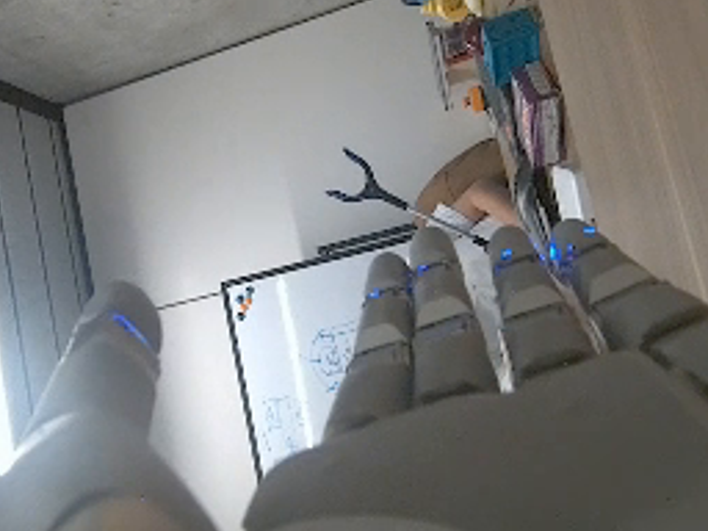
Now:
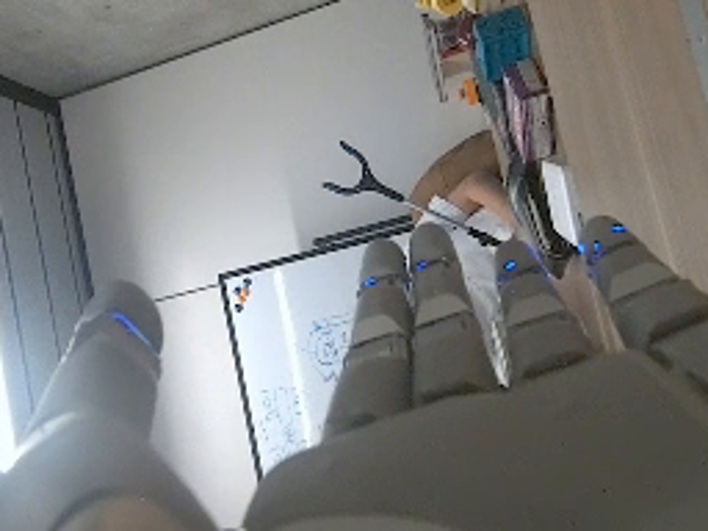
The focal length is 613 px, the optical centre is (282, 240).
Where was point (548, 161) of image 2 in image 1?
[559, 167]
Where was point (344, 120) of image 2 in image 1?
[348, 127]
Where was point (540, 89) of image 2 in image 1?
[550, 92]
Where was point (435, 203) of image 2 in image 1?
[440, 211]
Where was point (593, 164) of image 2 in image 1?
[609, 169]
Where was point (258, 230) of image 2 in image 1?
[261, 238]
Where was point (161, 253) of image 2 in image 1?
[164, 260]
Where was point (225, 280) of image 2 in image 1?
[227, 288]
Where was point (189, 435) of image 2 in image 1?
[191, 443]
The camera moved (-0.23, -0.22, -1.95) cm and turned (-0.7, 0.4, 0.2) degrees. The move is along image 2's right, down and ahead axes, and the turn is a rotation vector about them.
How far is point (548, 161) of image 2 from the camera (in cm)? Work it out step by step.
Match in image 1: (559, 167)
Lens distortion: small
With the camera's turn undone = (559, 167) rotated by (0.7, -0.4, -0.2) degrees = (554, 159)
Parallax in x = 554 - 548 = 6 px, too small to triangulate
Estimated depth ≈ 63.4 cm
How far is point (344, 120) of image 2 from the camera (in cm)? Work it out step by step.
Match in image 1: (348, 127)
Lens distortion: small, but non-square pixels can throw off triangulation
Estimated depth ≈ 238.4 cm
